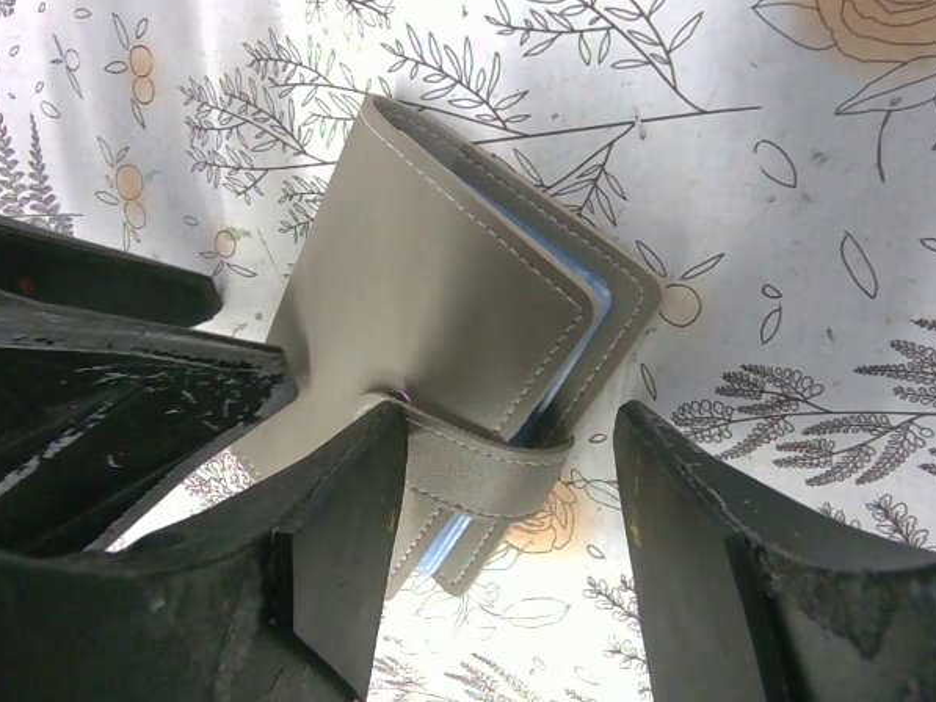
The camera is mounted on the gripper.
Prompt: quick check: the card holder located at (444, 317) left or right of the tool tip
Response: left

Prompt: Relative to the hand, does the blue credit card fall on the left or right?
Response: left

Prompt: I want to know how far the card holder is from the camera. In cm, please.
Response: 14 cm

